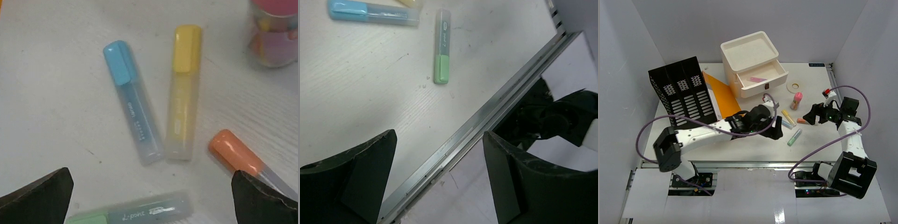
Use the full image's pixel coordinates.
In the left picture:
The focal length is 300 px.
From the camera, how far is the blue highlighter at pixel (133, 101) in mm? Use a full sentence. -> The z-distance from the camera to the blue highlighter at pixel (133, 101) is 272mm.
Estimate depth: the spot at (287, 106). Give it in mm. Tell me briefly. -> The spot at (287, 106) appears at a camera distance of 242mm.
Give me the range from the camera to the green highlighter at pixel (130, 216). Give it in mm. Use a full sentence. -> From the viewpoint of this photo, the green highlighter at pixel (130, 216) is 259mm away.
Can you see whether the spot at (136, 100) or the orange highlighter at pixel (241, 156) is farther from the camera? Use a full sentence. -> Between the orange highlighter at pixel (241, 156) and the spot at (136, 100), the one that lies farther from the camera is the spot at (136, 100).
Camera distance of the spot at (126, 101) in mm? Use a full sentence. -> The estimated depth of the spot at (126, 101) from the camera is 274mm.
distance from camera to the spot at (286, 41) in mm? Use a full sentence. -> Looking through the camera, the spot at (286, 41) is about 202mm away.
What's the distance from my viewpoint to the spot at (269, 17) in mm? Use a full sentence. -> From the viewpoint of this photo, the spot at (269, 17) is 174mm away.
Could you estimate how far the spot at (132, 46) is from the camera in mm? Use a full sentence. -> From the look of it, the spot at (132, 46) is 297mm from the camera.
